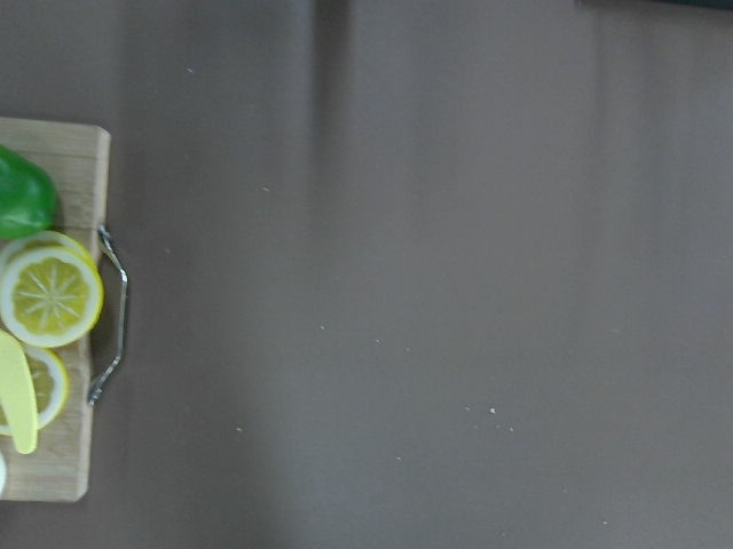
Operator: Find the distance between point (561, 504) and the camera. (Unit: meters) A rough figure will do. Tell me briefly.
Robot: The camera is 0.38 m from point (561, 504).
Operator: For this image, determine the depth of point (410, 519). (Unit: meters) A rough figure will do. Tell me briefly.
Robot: Looks like 0.37 m.
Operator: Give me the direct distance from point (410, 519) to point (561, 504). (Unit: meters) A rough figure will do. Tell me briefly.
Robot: That's roughly 0.11 m.
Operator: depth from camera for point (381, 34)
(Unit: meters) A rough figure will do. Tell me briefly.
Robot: 0.36 m from the camera.
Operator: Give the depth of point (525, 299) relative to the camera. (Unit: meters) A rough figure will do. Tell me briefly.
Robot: I'd say 0.38 m.
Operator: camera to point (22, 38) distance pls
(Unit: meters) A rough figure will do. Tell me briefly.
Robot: About 0.33 m from the camera.
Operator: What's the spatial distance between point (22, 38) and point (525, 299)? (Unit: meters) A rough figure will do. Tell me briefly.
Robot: I'd say 0.37 m.
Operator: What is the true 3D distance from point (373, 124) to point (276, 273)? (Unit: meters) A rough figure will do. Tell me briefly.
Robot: About 0.12 m apart.
